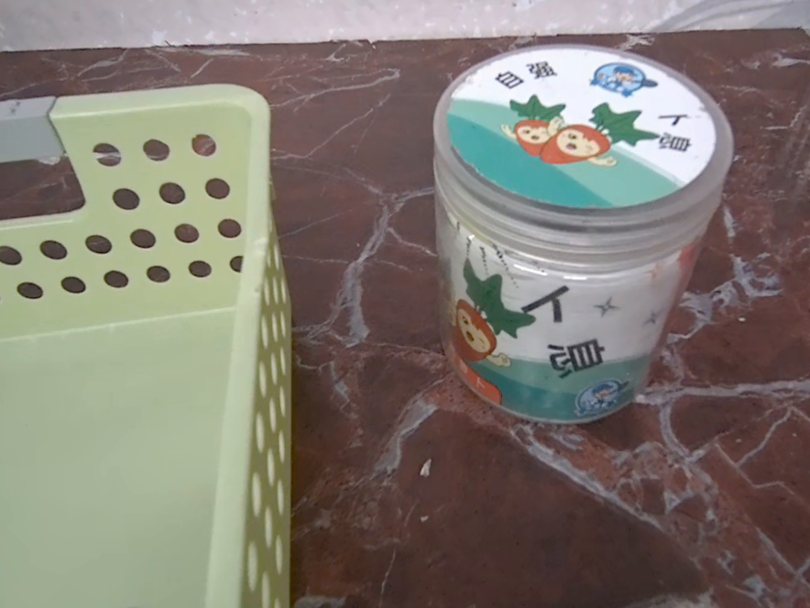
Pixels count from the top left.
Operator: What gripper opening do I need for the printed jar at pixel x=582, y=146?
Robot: ~7.3 cm
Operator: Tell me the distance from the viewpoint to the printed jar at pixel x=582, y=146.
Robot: ~16.9 cm
